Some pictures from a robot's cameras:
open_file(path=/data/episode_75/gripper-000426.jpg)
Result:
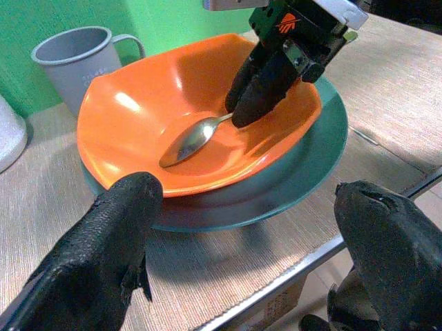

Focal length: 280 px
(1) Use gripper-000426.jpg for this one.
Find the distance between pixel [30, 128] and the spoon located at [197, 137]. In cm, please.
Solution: 23 cm
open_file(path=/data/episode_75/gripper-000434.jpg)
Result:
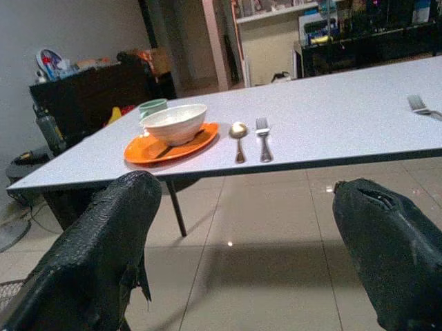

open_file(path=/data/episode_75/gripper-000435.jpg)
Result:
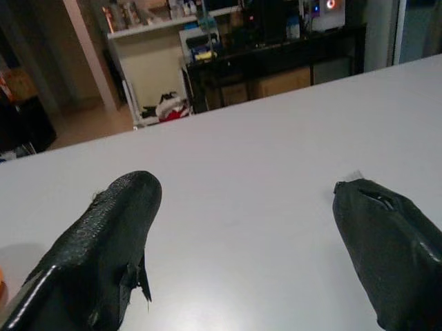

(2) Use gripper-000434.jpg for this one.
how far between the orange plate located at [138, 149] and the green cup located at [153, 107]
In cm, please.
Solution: 16 cm
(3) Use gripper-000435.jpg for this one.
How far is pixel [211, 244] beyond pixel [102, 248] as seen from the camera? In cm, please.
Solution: 25 cm
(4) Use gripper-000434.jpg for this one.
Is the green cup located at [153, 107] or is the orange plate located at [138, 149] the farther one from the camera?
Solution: the green cup
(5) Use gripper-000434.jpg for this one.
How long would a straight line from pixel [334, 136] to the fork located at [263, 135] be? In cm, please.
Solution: 14 cm
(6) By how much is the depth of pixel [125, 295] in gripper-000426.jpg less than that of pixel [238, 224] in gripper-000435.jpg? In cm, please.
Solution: 26 cm
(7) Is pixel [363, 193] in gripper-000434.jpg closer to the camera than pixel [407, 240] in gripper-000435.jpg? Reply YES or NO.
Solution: NO
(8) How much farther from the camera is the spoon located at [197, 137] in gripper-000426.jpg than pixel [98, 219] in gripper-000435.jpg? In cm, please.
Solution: 18 cm
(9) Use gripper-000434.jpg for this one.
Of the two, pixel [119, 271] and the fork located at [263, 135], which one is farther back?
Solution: the fork located at [263, 135]
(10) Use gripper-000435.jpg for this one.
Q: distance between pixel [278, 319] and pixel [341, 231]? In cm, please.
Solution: 16 cm
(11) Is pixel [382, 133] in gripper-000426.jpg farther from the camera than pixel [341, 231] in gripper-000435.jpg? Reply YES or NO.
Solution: YES
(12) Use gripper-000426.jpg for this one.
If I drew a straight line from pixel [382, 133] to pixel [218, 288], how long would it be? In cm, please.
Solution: 21 cm
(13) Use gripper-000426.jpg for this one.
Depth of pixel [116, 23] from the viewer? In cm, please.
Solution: 35 cm
